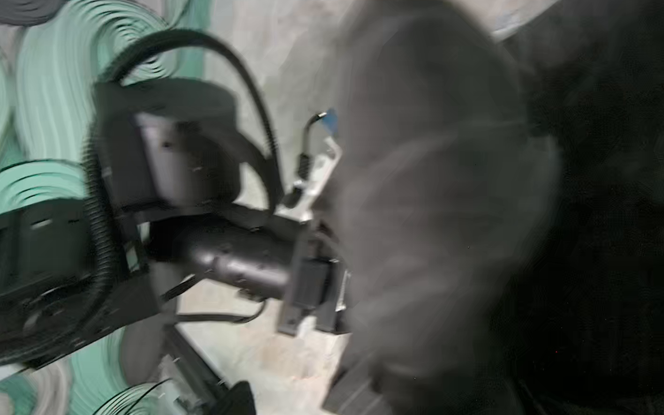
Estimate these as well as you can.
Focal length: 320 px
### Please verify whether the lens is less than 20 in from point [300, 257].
yep

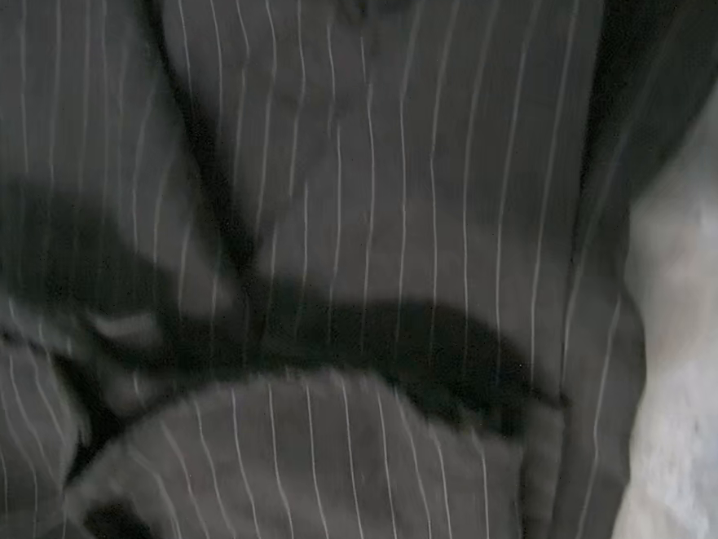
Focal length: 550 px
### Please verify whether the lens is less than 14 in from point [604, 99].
yep

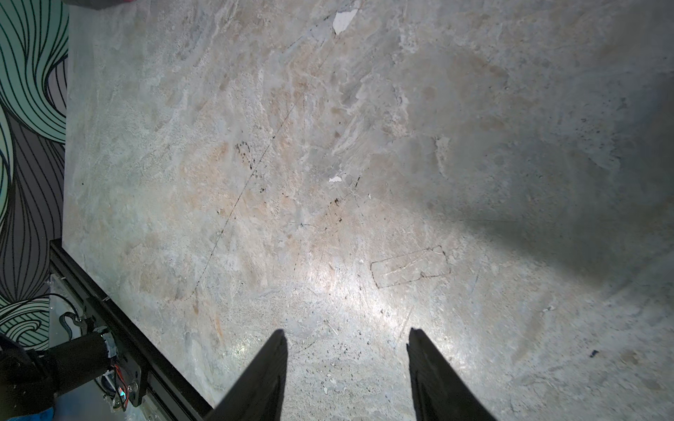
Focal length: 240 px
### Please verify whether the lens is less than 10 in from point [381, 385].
yep

